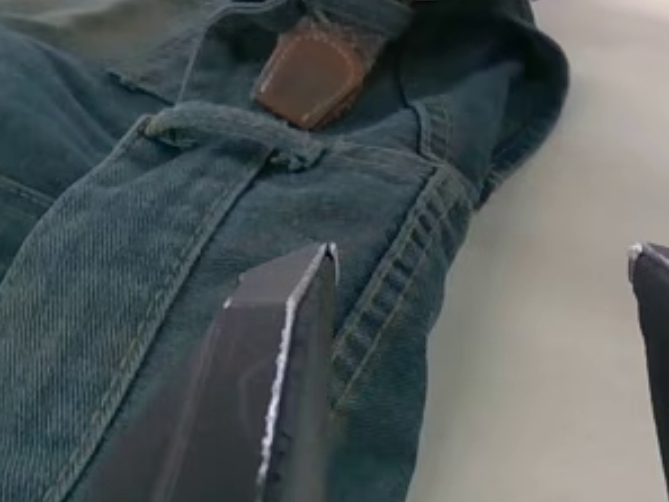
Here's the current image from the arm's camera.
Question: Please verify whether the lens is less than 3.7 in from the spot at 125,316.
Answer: No

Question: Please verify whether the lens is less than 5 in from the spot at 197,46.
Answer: No

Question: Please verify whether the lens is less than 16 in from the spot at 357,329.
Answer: Yes

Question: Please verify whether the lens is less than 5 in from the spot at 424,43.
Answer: No

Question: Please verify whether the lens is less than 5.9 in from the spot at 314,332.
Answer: Yes

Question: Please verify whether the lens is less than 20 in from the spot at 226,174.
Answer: Yes

